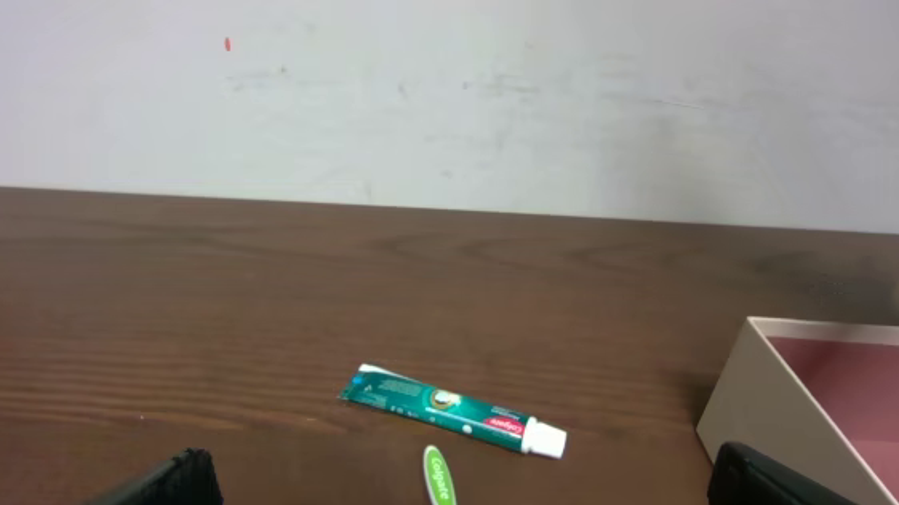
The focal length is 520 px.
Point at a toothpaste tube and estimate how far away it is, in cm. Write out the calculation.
Location: (381, 390)
Edge pixels: (352, 381), (564, 444)
Size in pixels = sqrt((564 - 352)^2 + (444 - 381)^2) = 221 px
Actual size: about 14.0 cm
Depth = focal length * actual size / size in pixels = 520 * 14.0 / 221 = 32.9 cm
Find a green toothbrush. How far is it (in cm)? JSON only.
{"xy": [435, 465], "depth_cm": 28.0}
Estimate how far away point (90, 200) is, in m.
0.568
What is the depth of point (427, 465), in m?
0.281
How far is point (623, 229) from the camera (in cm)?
60.5
